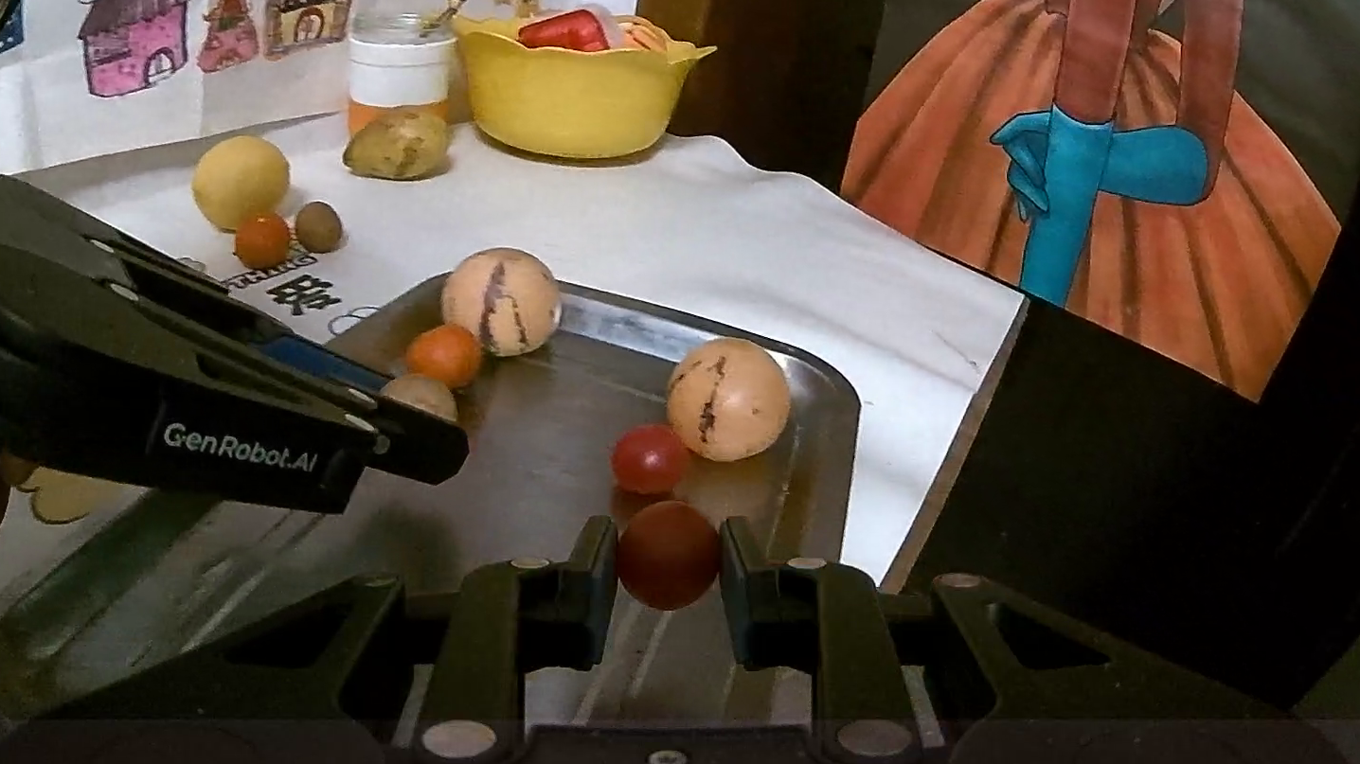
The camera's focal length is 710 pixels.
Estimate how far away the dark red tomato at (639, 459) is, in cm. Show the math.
Real size ≈ 2.6 cm
Endpoints: (611, 459), (689, 459)
Size in pixels = 689 − 611 = 78 px
Distance = focal length × real size / size in pixels = 710 × 2.6 / 78 = 23.7 cm
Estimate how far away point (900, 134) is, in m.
0.760
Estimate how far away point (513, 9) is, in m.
0.510
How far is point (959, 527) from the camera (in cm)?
91.6
